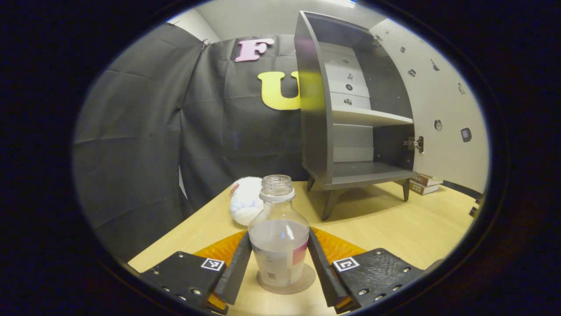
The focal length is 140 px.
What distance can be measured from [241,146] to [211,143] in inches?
7.78

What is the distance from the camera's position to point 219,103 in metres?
0.750

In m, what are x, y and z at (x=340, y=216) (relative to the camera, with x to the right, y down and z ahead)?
(0.198, 0.205, 0.395)

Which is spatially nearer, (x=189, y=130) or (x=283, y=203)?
(x=283, y=203)

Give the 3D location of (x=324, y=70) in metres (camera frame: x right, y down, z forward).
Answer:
(0.121, -0.277, 0.287)

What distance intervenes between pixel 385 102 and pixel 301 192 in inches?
25.48

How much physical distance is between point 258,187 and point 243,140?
45.1 cm

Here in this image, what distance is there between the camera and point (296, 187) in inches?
28.14

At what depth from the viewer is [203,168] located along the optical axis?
0.783m

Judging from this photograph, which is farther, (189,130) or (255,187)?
(189,130)

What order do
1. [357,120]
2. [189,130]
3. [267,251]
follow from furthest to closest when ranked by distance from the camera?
1. [189,130]
2. [357,120]
3. [267,251]

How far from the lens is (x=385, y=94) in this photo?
1.443 ft

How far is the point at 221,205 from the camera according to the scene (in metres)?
0.493

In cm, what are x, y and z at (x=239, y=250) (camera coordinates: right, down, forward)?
(-3.3, 8.4, 9.1)

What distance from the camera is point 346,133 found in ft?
1.993

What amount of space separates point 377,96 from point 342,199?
0.596 meters

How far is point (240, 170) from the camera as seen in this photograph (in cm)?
81.1

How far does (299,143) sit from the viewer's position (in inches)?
30.91

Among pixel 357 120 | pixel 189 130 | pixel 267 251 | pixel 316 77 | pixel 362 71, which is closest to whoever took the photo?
pixel 267 251

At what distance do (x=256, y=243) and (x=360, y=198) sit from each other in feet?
1.778

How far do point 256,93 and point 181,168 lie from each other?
2.414ft

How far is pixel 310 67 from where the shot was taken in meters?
0.376

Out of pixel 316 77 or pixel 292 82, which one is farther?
pixel 292 82
